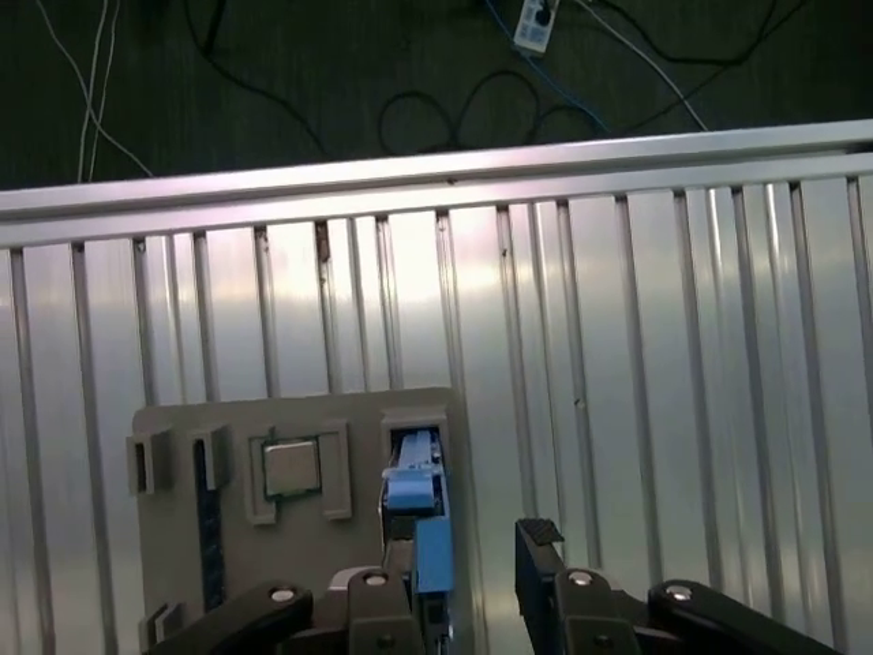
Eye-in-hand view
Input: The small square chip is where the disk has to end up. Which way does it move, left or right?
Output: Left.
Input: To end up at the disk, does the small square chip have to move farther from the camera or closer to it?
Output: Closer.
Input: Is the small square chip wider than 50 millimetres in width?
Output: No.
